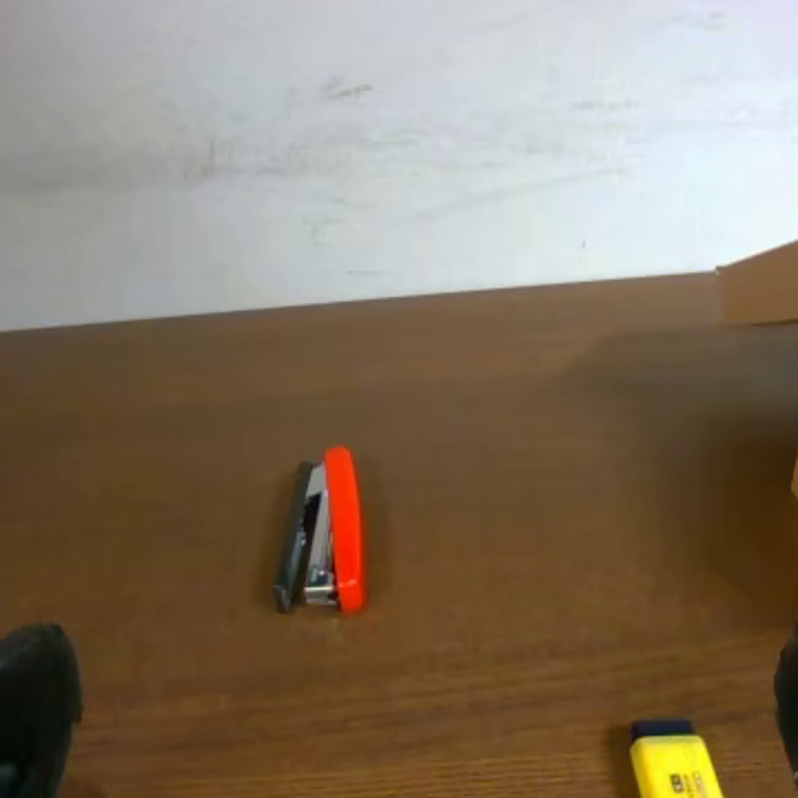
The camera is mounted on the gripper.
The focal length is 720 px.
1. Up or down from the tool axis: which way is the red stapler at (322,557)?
down
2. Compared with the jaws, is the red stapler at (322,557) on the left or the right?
left
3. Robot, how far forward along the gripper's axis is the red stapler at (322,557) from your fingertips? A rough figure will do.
0.20 meters
